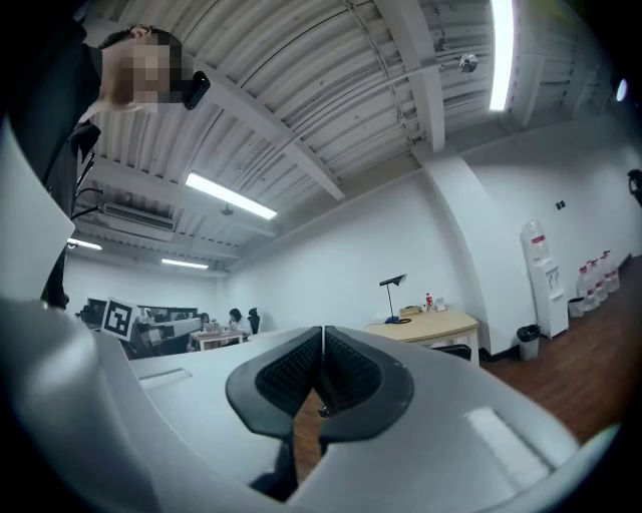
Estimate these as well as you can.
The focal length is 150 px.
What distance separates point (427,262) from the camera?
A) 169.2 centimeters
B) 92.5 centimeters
A
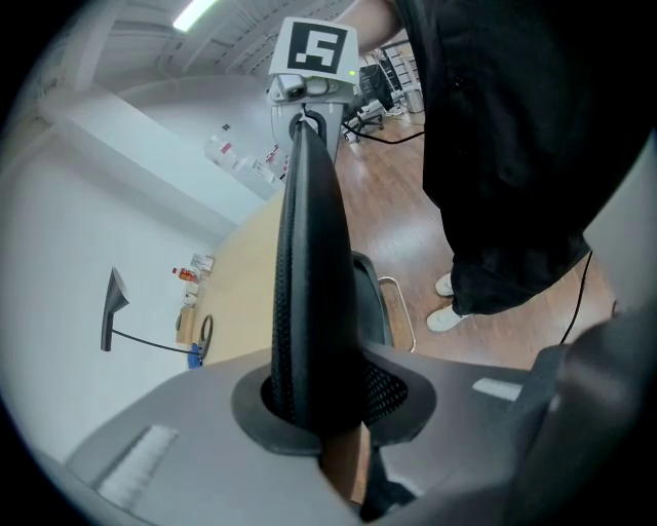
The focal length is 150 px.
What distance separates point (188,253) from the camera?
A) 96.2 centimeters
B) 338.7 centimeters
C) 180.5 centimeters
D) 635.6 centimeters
A
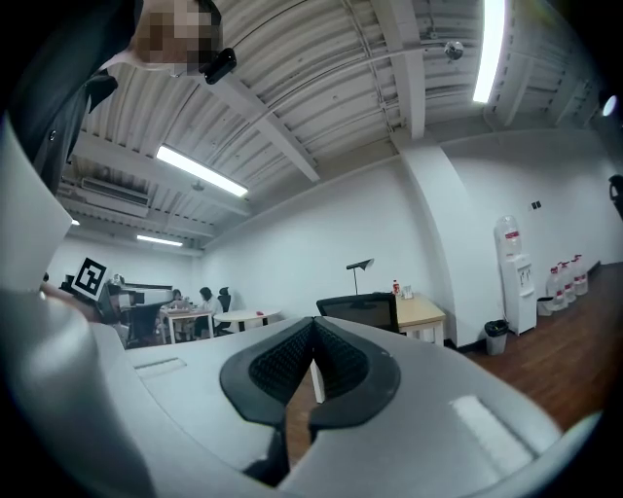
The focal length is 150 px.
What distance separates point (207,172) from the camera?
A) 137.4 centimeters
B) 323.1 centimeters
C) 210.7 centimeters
A
